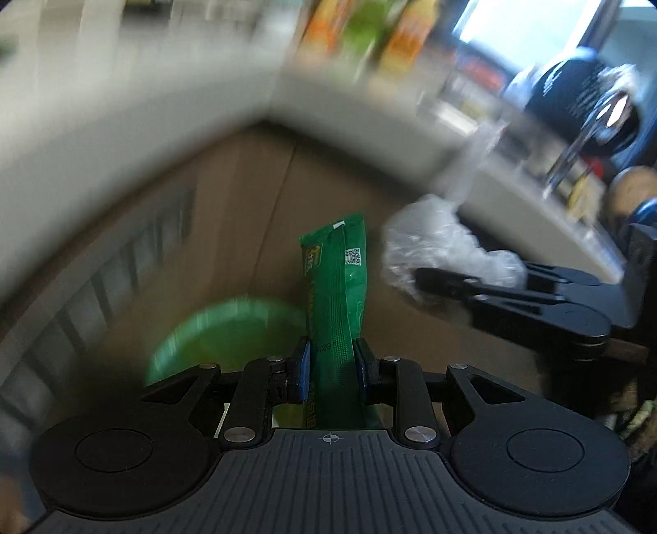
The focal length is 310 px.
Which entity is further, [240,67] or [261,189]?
[261,189]

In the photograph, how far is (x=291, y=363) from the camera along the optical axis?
0.352ft

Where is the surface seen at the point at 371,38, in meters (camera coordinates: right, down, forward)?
(0.090, -0.487, 0.501)

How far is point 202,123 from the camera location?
0.167m

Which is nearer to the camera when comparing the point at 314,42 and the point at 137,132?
the point at 137,132

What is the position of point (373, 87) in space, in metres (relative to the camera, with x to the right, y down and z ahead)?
(0.038, -0.155, 0.224)

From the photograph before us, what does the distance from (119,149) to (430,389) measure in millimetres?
160

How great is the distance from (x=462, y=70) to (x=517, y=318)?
760 mm

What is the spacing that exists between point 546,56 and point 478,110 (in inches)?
15.87

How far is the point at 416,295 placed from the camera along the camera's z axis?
0.189 meters

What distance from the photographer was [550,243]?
0.256 metres

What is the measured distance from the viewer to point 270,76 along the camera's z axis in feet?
0.705

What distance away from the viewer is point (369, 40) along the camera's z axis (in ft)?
1.649

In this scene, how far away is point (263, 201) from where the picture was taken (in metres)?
0.323

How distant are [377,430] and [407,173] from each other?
251 mm

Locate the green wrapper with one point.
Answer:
[334, 296]

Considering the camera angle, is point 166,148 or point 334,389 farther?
point 166,148

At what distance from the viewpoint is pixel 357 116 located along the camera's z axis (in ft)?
0.800
